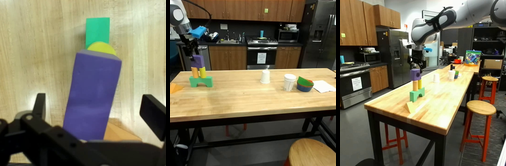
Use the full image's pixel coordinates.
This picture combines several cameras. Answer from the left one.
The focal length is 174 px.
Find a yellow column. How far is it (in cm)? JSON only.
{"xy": [102, 47], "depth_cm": 20.9}
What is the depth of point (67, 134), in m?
0.09
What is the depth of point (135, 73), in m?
0.35
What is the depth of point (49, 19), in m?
0.36
